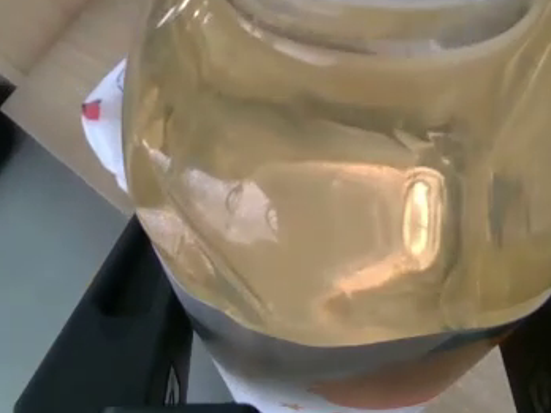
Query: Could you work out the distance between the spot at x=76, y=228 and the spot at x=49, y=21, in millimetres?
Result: 962 mm
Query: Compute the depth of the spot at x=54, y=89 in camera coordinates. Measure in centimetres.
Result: 74.0 cm
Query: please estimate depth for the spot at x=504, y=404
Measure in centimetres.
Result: 35.2 cm
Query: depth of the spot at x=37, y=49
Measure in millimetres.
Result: 789 mm
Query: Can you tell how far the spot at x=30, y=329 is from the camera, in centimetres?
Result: 150.8 cm
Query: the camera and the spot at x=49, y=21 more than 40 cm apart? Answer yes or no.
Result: Yes
